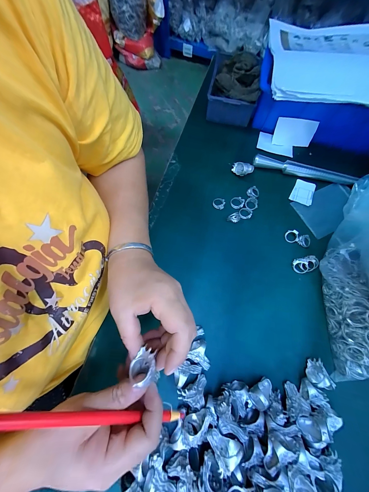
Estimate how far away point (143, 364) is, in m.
0.171
